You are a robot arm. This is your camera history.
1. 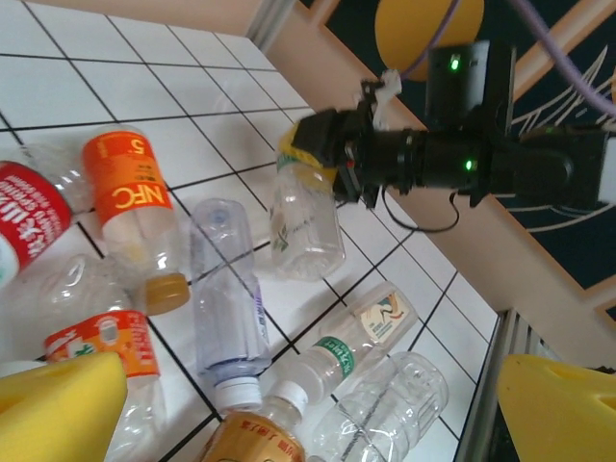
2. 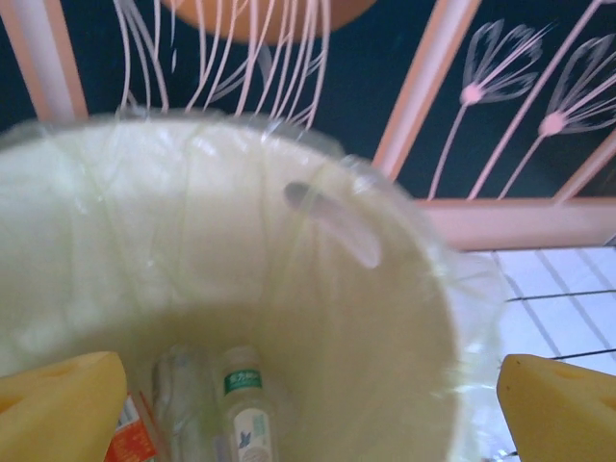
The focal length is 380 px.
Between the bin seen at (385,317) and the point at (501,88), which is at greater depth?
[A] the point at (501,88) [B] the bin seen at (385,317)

A

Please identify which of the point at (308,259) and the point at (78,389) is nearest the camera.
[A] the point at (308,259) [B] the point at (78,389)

B

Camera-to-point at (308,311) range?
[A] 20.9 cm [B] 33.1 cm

B

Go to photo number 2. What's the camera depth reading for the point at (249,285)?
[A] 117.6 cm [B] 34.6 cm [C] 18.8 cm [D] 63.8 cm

B

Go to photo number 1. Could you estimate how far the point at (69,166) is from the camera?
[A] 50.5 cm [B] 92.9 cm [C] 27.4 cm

C

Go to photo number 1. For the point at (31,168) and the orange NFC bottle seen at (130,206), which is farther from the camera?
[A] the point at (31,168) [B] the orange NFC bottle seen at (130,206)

B

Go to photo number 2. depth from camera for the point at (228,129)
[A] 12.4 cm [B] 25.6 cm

B

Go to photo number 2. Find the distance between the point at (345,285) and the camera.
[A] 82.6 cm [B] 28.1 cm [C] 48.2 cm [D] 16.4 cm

B

